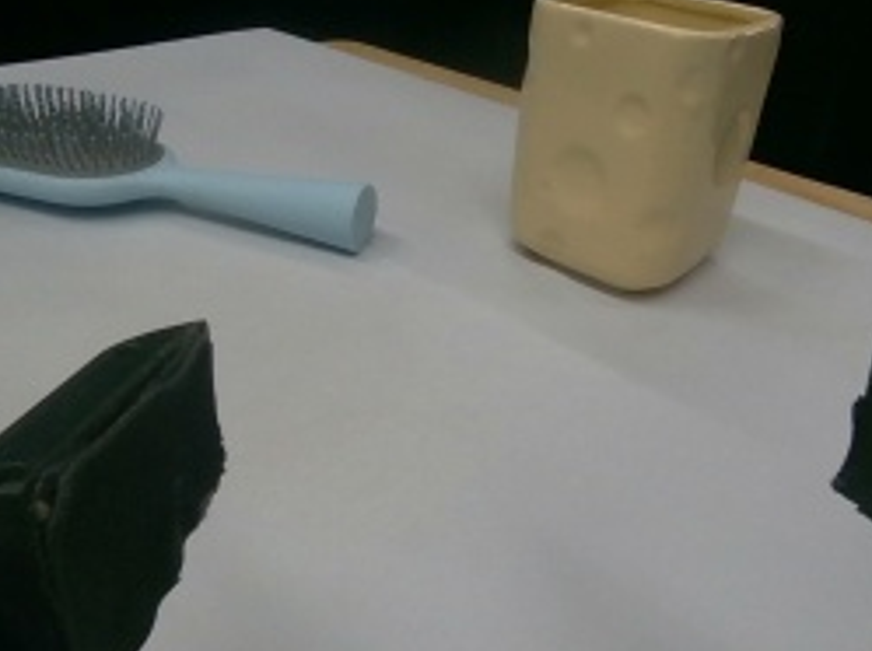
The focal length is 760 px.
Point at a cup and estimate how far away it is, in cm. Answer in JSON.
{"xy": [653, 57], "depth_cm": 27.4}
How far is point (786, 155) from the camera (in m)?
1.655
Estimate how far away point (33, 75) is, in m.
0.528
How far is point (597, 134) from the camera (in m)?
0.298
